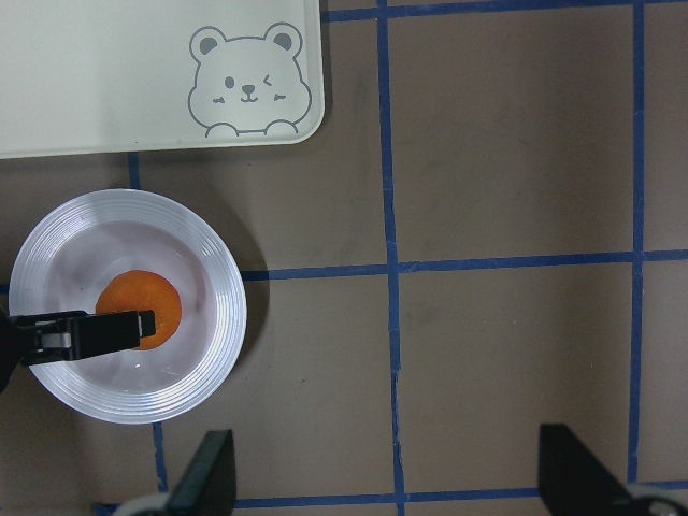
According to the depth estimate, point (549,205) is 47.6 cm from the camera.
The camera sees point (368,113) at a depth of 46.9 cm.
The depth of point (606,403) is 49.7 cm.
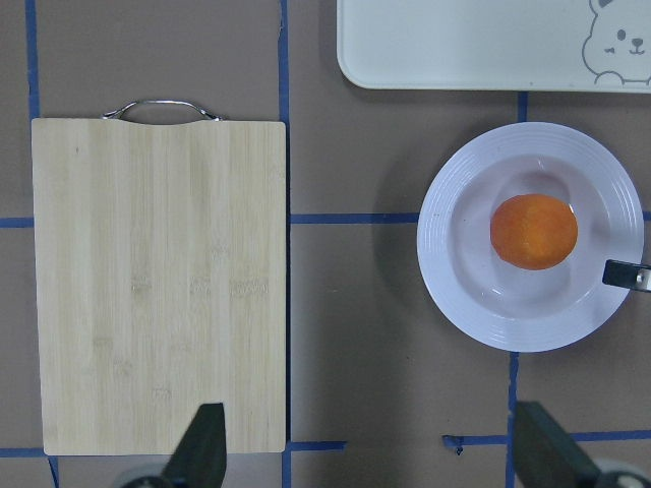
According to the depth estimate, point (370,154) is 47.0 cm from the camera.
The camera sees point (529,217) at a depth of 41.9 cm.
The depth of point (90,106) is 45.2 cm.
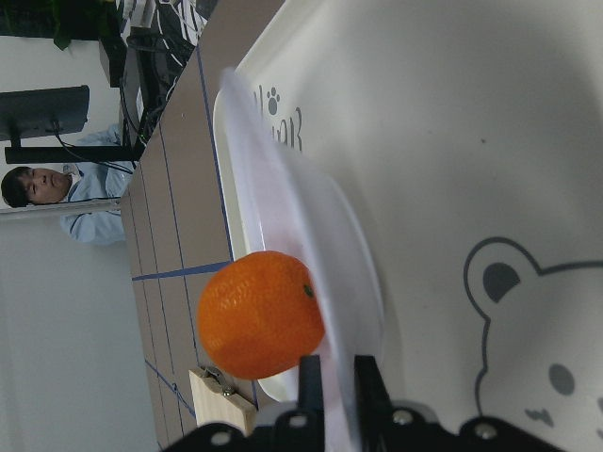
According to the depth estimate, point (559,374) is 14.7 cm from the camera.
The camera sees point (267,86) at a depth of 31.8 cm.
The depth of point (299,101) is 28.0 cm.
